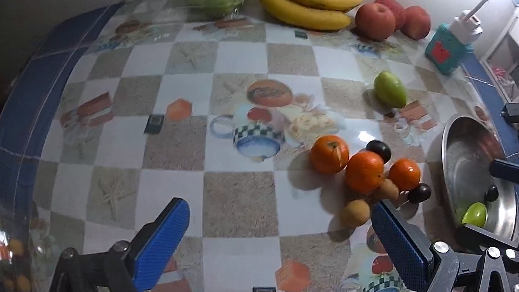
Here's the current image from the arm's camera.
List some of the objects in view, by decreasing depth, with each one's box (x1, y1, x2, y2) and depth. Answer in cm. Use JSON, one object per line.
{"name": "red apple", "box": [401, 6, 431, 40], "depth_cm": 36.4}
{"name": "red apple", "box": [355, 3, 396, 41], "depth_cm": 31.4}
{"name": "green fruit", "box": [374, 71, 407, 108], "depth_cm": 25.0}
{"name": "dark purple grape", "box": [366, 140, 391, 163], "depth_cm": 21.3}
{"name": "dark purple grape", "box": [407, 182, 431, 204], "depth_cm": 19.4}
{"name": "brown longan fruit", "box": [341, 199, 371, 228], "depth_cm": 17.8}

